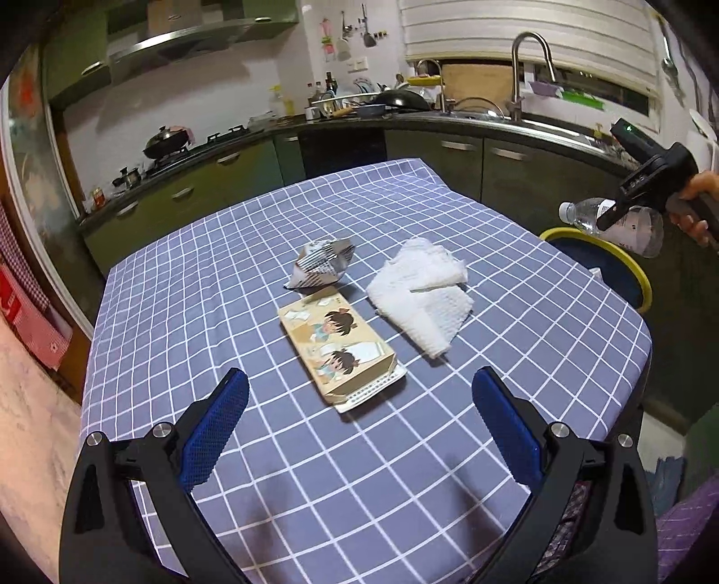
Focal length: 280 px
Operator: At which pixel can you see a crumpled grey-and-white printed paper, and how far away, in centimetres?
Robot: x=321, y=267, 23.0 centimeters
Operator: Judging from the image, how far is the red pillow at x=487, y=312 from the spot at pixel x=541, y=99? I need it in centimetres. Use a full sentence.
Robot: I can't spot any red pillow.
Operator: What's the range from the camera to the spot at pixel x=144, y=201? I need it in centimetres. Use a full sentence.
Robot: The distance between the camera and the spot at pixel x=144, y=201 comes out to 106.2 centimeters.
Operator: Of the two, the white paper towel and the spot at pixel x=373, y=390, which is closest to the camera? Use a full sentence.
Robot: Comparing how far the white paper towel and the spot at pixel x=373, y=390 are from the camera, the nearer is the spot at pixel x=373, y=390.
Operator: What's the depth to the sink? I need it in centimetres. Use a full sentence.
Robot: From the viewpoint of this photo, the sink is 87.0 centimeters away.
